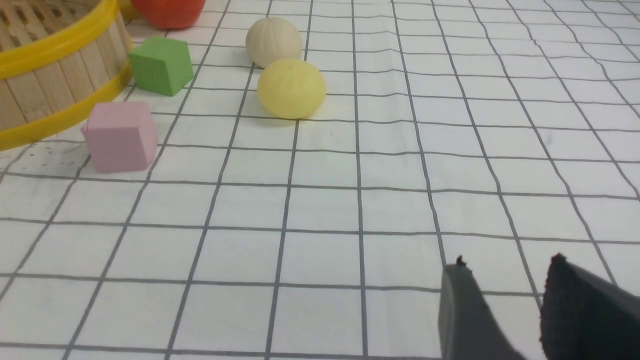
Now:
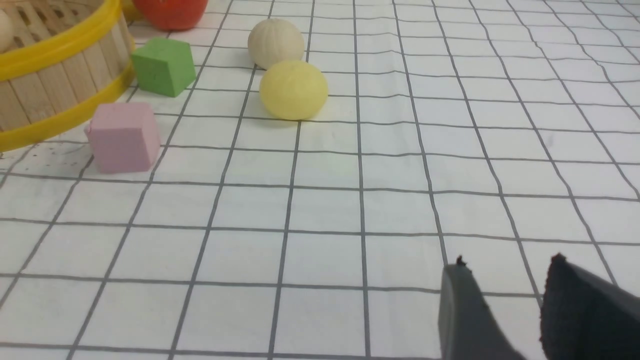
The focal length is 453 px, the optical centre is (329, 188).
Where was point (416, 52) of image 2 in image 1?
[415, 51]
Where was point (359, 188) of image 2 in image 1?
[357, 187]
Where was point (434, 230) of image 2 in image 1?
[432, 229]
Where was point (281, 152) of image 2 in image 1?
[279, 151]
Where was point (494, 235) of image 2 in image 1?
[492, 234]
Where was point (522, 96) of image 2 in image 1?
[521, 95]
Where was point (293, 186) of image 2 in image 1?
[291, 185]
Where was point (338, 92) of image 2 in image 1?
[336, 90]
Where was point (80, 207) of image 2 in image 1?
[77, 206]
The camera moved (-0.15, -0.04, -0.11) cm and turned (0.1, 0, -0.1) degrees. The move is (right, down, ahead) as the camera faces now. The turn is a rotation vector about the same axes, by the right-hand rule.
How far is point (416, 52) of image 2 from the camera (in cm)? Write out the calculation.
In image 1: (415, 51)
Lens distortion: small
Without the rotation = (415, 51) rotated by (-0.1, 0, 0.1) degrees = (415, 52)
Disparity in x = 415 − 416 = -1 px, too small to triangulate
Estimated depth ≈ 45.9 cm
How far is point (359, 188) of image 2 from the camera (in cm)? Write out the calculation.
In image 1: (357, 187)
Lens distortion: small
Without the rotation = (357, 187) rotated by (-0.1, 0, 0.1) degrees = (357, 188)
Disparity in x = 357 − 359 = -2 px, too small to triangulate
Estimated depth ≈ 31.1 cm
